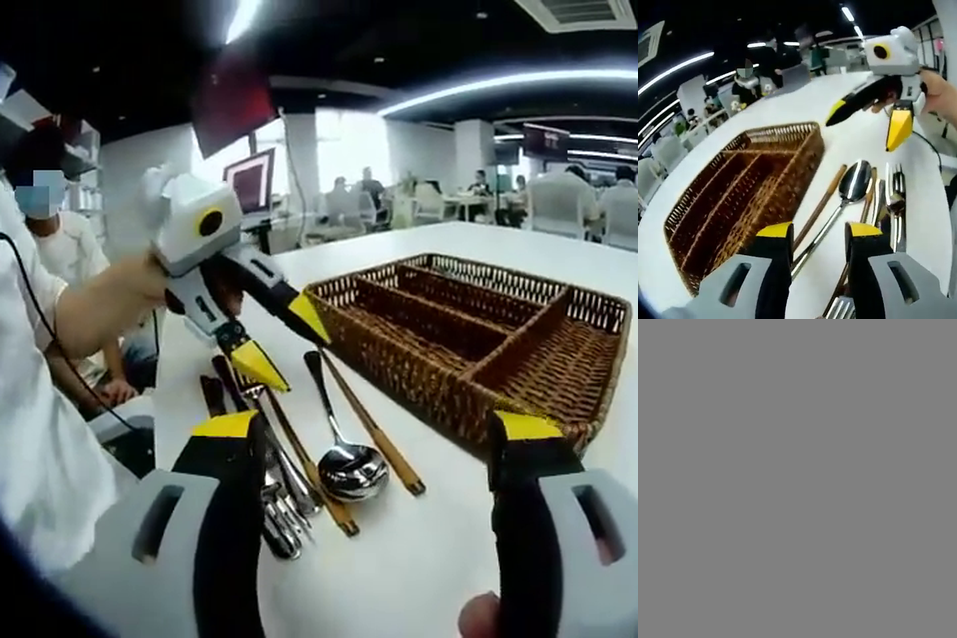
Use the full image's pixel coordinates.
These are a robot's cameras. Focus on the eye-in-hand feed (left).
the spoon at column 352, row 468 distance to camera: 15 centimetres
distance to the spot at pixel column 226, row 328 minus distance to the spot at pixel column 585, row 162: -221 centimetres
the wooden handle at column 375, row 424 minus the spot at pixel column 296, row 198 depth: -362 centimetres
